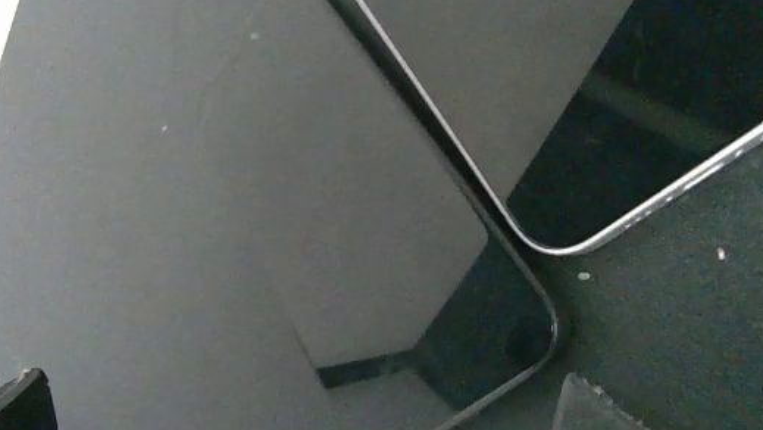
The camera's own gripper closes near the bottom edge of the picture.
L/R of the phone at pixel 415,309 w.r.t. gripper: right
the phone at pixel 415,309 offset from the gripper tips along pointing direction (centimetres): 6
